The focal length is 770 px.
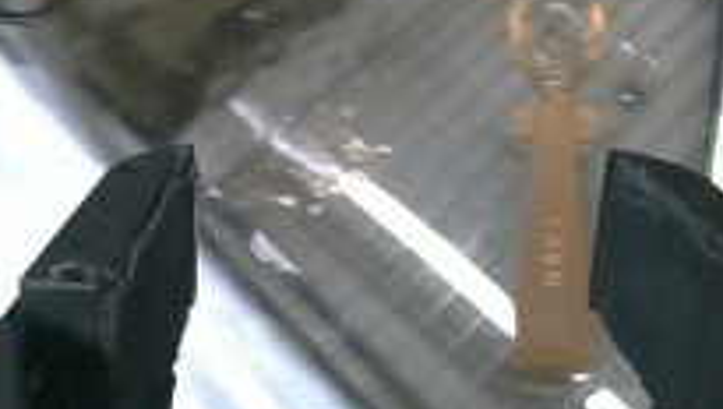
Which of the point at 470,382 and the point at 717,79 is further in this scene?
the point at 717,79

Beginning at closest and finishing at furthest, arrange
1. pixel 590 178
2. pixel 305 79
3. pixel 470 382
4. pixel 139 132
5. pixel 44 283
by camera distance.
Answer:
pixel 44 283 < pixel 139 132 < pixel 470 382 < pixel 590 178 < pixel 305 79

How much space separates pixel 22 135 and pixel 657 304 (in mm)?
231

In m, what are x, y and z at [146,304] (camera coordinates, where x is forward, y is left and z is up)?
(0.078, 0.022, -0.010)

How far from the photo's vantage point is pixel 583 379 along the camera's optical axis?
7.89 inches

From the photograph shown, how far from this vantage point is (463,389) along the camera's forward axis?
202 millimetres

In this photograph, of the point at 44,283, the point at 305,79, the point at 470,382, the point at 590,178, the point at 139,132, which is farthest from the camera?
the point at 305,79

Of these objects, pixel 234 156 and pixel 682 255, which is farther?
pixel 234 156

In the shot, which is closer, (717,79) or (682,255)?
(682,255)

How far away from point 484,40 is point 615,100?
0.047m

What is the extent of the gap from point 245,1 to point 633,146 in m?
0.129

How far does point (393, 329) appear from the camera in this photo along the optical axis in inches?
8.37

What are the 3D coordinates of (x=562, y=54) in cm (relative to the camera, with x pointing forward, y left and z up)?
(25.2, -6.5, 4.9)

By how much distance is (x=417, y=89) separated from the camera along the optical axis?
25.1cm

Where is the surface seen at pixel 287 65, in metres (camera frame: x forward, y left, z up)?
(0.259, 0.026, 0.048)

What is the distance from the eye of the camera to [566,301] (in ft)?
0.671

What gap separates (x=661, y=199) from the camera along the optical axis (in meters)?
0.089

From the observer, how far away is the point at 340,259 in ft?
0.737

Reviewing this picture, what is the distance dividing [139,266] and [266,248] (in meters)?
0.154

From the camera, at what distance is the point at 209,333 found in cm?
21.7

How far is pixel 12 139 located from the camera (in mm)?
260

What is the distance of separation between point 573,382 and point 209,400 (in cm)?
9.4

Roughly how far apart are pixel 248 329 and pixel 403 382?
45 millimetres
